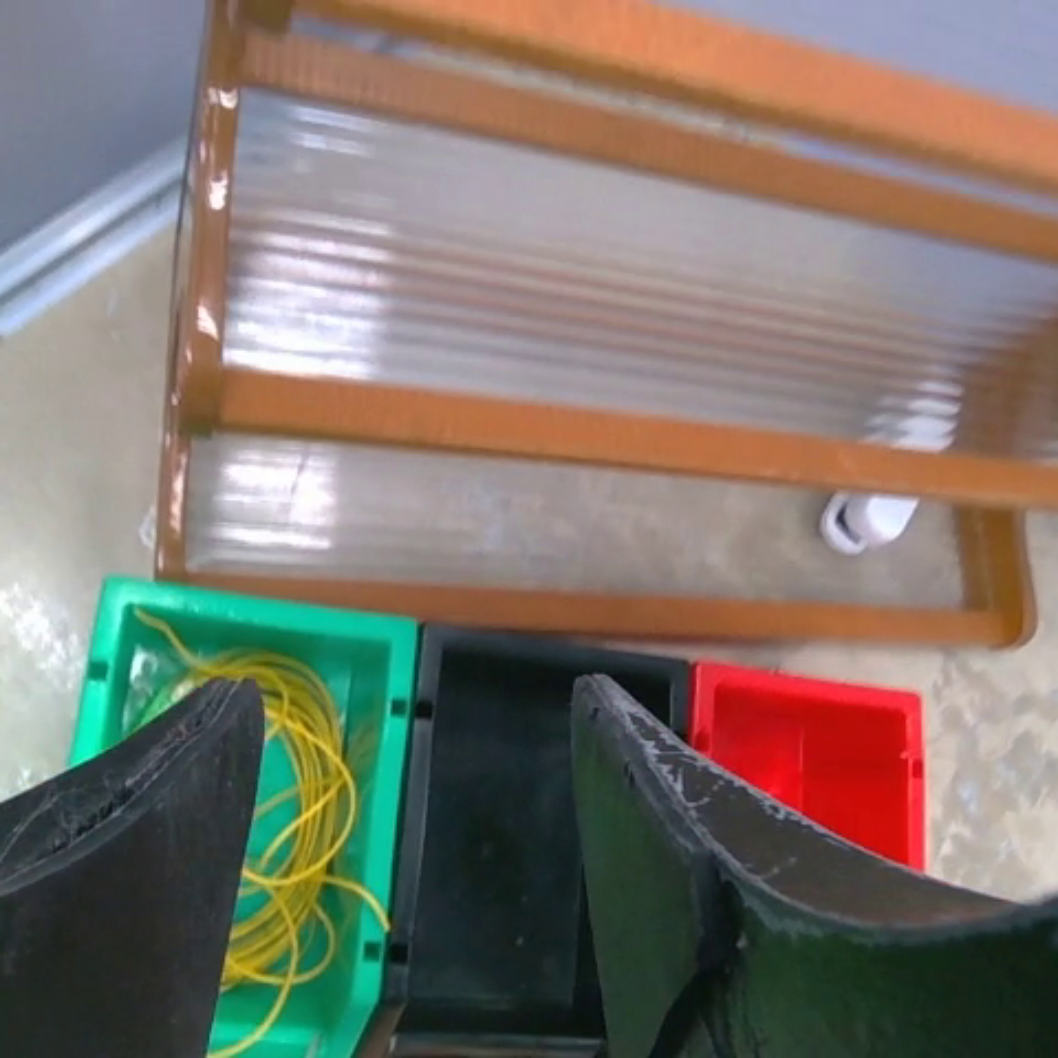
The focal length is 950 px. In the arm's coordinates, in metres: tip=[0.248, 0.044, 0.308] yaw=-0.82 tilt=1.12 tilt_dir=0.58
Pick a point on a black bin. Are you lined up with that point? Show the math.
Black bin: at (492, 975)
Spot straight below the gripper: (213, 759)
Gap right in the image ≈ 0.129 m
Gap up in the image ≈ -0.095 m
Image right, in the arm's axes = (cos(yaw), sin(yaw)) = (cos(-0.82), sin(-0.82)) = (0.682, -0.731)
Image up, in the arm's axes = (-sin(yaw), cos(yaw)) = (0.731, 0.682)
Move = gap right · image right + gap up · image up = 0.129 · (0.682, -0.731) + (-0.095) · (0.731, 0.682) = (0.019, -0.159) m
Target = tip + move = (0.248, 0.044) + (0.019, -0.159) = (0.267, -0.115) m
Distance to move = √(0.019² + (-0.159)²) = 0.160 m
Lined up (within 0.02 m)? 0.160 ≥ 0.02, so no
